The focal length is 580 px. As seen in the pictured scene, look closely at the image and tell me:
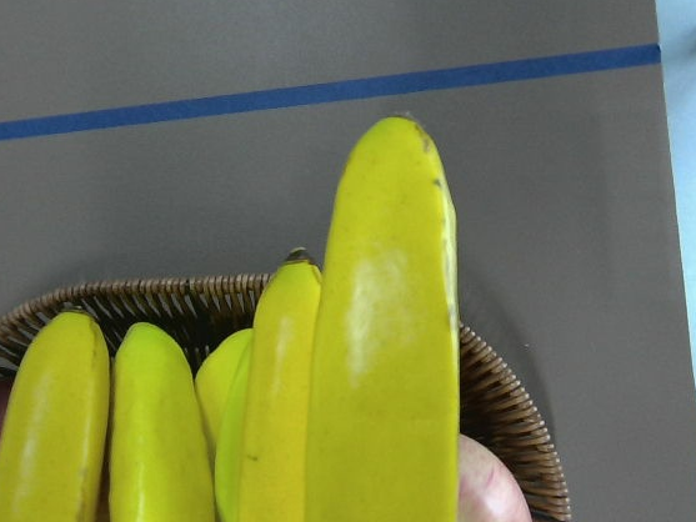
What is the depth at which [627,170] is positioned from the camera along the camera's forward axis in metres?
0.296

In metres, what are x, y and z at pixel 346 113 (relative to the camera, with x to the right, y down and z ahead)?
(-0.001, -0.078, 0.307)

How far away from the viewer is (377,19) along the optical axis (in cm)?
30.7

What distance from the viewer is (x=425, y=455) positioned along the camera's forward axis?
0.359 feet

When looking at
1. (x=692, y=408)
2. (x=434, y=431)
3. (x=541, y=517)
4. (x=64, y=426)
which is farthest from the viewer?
(x=692, y=408)

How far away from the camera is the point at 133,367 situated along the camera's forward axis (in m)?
0.243

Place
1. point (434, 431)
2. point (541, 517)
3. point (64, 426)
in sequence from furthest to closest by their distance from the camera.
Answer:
point (541, 517) → point (64, 426) → point (434, 431)

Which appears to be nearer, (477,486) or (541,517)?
(477,486)

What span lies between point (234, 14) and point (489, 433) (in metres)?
0.253

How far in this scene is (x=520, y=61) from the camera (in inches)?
11.88

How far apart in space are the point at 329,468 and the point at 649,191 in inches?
9.89

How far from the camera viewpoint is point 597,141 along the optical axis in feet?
0.977

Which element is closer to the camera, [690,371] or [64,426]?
[64,426]

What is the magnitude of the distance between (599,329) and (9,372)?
300 mm

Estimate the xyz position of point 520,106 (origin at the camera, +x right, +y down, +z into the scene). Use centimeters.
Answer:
(8.8, -7.9, 30.1)

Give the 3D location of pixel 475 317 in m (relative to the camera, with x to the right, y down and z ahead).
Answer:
(0.065, 0.029, 0.299)

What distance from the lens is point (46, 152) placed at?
31.8 cm

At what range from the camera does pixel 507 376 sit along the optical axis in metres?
0.250

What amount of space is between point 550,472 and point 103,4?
1.084 feet

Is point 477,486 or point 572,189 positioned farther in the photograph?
point 572,189

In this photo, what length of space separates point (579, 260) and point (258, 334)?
6.77 inches

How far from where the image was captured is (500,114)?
302 mm

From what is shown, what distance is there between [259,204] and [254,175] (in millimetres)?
16
